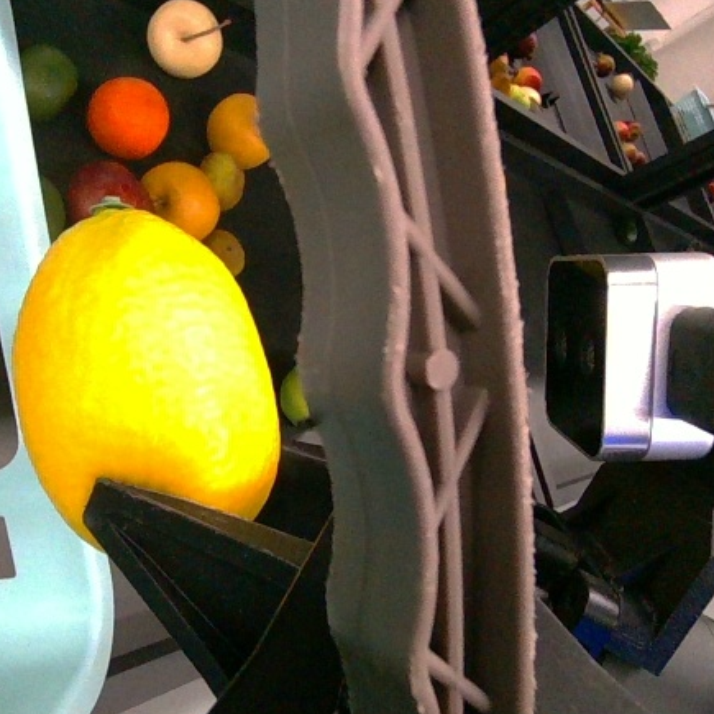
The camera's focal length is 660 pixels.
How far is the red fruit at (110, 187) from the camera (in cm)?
55.3
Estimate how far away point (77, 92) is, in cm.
63.9
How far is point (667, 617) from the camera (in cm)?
14.4
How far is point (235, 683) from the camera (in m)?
0.06
